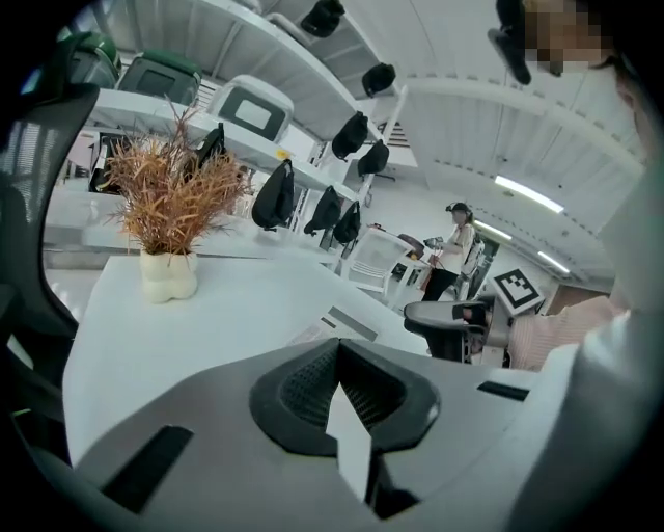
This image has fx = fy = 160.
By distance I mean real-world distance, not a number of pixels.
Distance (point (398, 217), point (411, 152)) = 178.5cm
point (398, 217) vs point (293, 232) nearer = point (293, 232)
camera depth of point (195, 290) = 22.4cm
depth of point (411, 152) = 313.0cm
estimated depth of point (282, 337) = 23.5cm
